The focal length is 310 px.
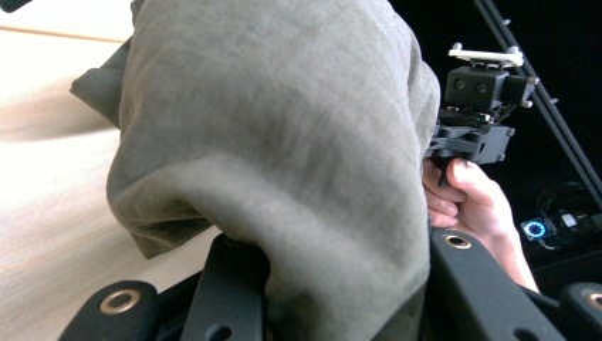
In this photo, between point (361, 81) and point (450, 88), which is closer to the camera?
point (361, 81)

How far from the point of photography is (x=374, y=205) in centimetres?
6.4

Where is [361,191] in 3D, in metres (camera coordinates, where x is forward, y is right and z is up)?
(0.064, 0.012, -0.004)

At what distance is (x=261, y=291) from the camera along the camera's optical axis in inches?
2.41

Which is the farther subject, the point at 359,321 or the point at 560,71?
the point at 560,71

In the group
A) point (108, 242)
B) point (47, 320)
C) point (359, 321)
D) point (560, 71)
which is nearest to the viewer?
point (359, 321)

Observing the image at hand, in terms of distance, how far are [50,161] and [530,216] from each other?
156.1 centimetres

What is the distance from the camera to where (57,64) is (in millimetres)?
172

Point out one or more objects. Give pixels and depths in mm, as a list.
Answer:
- cloth (284,134): 66 mm

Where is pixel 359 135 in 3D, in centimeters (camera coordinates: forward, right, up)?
(6.5, 1.2, 0.7)

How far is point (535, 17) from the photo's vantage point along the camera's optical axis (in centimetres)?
99.4

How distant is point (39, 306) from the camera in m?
0.118

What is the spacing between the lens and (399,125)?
0.069m

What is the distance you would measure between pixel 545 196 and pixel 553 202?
0.033m

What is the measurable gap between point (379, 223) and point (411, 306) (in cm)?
1.9

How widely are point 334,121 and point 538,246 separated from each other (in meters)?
1.614

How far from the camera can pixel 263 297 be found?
0.199 ft

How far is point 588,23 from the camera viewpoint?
0.944 meters
